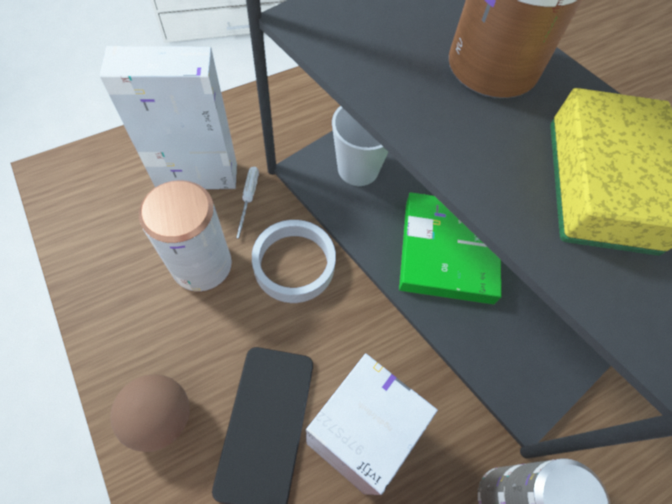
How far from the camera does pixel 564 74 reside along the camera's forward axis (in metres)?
0.393

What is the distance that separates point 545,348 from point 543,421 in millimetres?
75

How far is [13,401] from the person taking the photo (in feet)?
3.930

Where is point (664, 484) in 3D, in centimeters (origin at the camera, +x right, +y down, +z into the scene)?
(31.6, 22.3, 46.1)

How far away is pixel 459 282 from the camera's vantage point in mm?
510

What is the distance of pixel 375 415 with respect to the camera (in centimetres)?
36.1

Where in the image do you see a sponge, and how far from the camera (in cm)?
(614, 171), 30.3 cm

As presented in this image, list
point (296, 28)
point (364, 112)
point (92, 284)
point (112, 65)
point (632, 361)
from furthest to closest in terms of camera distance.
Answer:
point (92, 284), point (112, 65), point (296, 28), point (364, 112), point (632, 361)

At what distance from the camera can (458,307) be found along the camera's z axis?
1.715 feet

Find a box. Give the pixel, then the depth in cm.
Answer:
(370,426), 35.8 cm

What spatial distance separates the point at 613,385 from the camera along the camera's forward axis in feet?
1.644

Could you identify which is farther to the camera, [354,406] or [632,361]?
[354,406]

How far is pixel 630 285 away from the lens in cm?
30.9

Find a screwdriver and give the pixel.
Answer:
(249, 192)

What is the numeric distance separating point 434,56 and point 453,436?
0.352m

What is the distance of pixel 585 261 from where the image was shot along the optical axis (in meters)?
0.315

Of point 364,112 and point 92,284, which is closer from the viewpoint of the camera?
point 364,112

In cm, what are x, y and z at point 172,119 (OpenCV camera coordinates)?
(-16.2, -13.1, 47.5)

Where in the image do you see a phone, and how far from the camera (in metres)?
[264,429], 0.457 metres

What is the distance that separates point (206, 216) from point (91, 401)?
0.220 m

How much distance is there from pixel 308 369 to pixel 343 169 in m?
0.233
